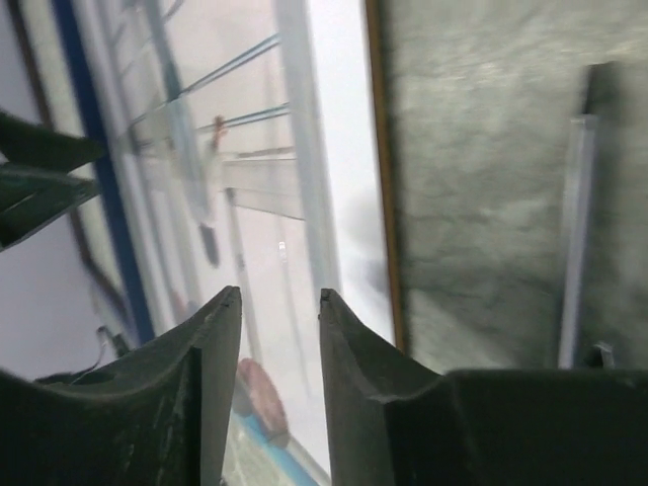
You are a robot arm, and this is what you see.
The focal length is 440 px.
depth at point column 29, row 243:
75.2 centimeters
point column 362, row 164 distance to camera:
14.6 centimeters
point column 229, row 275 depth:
26.1 centimeters
